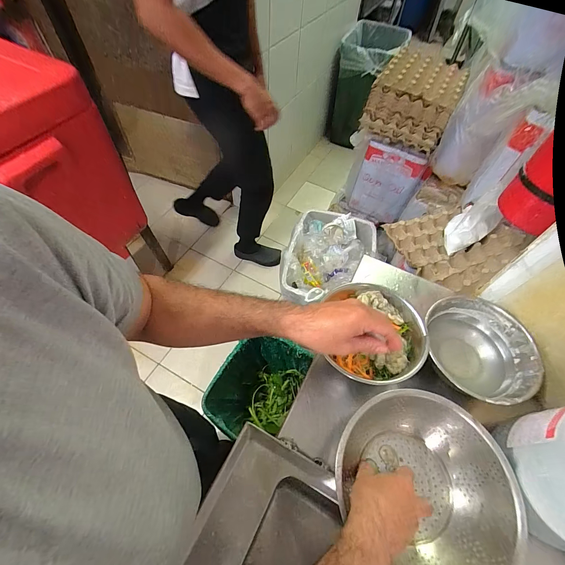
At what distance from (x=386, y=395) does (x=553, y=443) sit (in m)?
0.17

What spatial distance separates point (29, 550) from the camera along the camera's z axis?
0.15 m

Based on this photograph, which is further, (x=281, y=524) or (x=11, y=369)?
(x=281, y=524)

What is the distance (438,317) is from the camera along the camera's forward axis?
1.701 ft

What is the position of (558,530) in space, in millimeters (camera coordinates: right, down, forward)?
(303, 273, 322)

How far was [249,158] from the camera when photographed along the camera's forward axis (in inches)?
51.26

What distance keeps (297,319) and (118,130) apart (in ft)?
6.04

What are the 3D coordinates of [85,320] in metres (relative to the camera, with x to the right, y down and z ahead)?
(-0.128, 0.025, 0.190)

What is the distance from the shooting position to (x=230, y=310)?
0.35 meters

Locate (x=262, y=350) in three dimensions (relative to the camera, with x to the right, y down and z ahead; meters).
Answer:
(-0.063, 0.218, 0.941)

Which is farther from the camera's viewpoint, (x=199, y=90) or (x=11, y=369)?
(x=199, y=90)

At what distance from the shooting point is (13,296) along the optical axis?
155 mm

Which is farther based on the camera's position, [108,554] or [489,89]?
[489,89]

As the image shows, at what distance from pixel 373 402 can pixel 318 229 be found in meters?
0.76

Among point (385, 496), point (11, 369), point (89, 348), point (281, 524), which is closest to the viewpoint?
point (11, 369)

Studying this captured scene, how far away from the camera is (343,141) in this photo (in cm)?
232.8

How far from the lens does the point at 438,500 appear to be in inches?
15.59

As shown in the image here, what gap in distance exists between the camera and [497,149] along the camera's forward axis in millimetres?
796

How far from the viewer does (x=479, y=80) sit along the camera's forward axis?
817 mm

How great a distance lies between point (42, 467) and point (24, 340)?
68mm

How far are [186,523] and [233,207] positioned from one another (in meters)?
1.57

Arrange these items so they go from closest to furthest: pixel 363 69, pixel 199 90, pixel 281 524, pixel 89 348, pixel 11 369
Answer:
1. pixel 11 369
2. pixel 89 348
3. pixel 281 524
4. pixel 199 90
5. pixel 363 69

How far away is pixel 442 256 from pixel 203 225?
4.185 feet
